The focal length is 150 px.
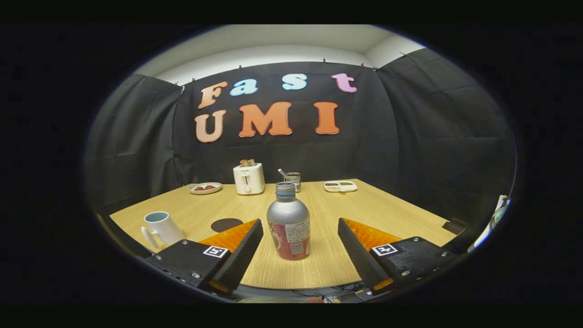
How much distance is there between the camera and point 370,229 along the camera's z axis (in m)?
0.108

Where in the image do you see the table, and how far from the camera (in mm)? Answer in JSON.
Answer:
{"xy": [387, 205], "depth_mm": 424}

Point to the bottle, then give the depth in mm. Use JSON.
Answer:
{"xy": [288, 223], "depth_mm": 205}

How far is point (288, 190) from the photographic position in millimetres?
211

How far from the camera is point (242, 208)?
0.521 metres

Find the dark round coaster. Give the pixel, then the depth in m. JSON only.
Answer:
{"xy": [226, 224], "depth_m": 0.386}

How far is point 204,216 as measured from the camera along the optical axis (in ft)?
1.408

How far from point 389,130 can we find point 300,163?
68.0cm

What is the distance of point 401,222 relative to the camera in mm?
298

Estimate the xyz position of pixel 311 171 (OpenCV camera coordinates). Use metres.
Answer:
(0.101, 0.036, 0.924)

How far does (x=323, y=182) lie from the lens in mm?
842

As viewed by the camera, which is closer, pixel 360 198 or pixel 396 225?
pixel 396 225

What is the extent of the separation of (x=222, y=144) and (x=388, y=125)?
117.5cm

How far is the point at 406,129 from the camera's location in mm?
759

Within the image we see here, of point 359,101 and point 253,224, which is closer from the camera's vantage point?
point 253,224

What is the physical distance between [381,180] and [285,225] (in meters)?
0.893

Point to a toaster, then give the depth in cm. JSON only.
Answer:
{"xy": [248, 178], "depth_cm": 67.2}

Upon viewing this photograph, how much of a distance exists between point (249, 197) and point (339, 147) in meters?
0.632

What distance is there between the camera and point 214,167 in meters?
0.949

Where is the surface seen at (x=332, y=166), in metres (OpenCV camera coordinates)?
(0.231, 0.000, 0.912)

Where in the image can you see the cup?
(160, 228)

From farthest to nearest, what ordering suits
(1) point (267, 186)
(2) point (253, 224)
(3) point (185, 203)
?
(1) point (267, 186)
(3) point (185, 203)
(2) point (253, 224)
